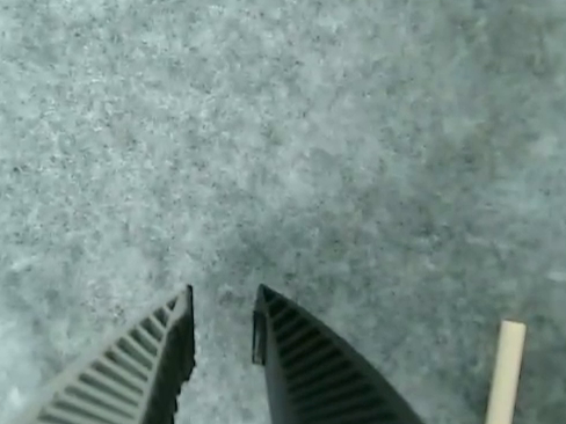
Please tell me the depth of pixel (234, 48) as seen from the camera. Answer in cm.
Answer:
14.4
need distance pixel (501, 247) to pixel (383, 137)
Answer in cm.
Answer:
4.2
What's the depth to pixel (383, 137) (cm)?
Answer:
14.3
For this image, determine the depth of pixel (260, 60). Answer in cm.
Answer:
14.3
What's the length of the vector from pixel (260, 60) to pixel (234, 48) (cm)?
Answer:
0.8
Straight-line distance, pixel (500, 124) to pixel (267, 19) (cm)?
Answer:
6.8
If I'm looking through this camera, how far away is pixel (501, 247) (cm)?
Answer:
14.2
